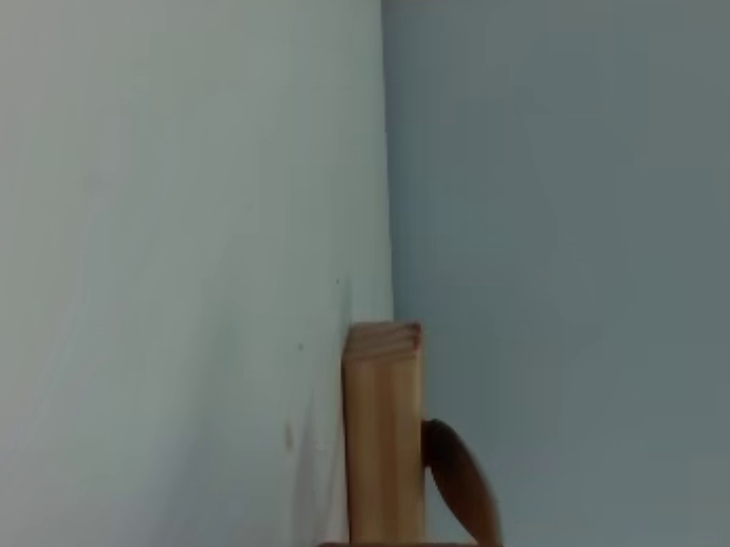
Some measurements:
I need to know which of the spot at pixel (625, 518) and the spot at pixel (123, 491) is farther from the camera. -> the spot at pixel (625, 518)
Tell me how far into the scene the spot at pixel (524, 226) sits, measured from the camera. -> about 46.6cm
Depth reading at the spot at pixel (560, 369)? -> about 48.0cm
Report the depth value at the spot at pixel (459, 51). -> about 45.1cm
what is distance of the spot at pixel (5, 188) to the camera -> about 7.1cm
